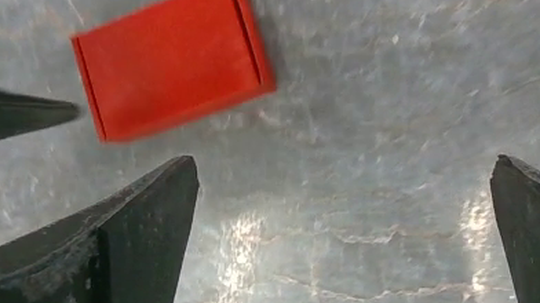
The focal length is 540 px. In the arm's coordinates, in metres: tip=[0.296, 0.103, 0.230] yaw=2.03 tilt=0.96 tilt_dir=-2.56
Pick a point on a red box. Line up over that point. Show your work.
Red box: at (179, 61)
Going straight down, the gripper lands at: (399, 152)
Offset right in the image ≈ -0.147 m
Offset up in the image ≈ 0.064 m
Image right, in the arm's axes = (cos(yaw), sin(yaw)) = (cos(2.03), sin(2.03)) = (-0.443, 0.896)
Image up, in the arm's axes = (-sin(yaw), cos(yaw)) = (-0.896, -0.443)
Move = offset right × image right + offset up × image up = -0.147 × (-0.443, 0.896) + 0.064 × (-0.896, -0.443) = (0.008, -0.160) m
Target = tip + move = (0.296, 0.103) + (0.008, -0.160) = (0.304, -0.057) m
Length of the move = √(0.008² + (-0.160)²) = 0.160 m
Already lined up (within 0.02 m)? 0.160 ≥ 0.02, so no
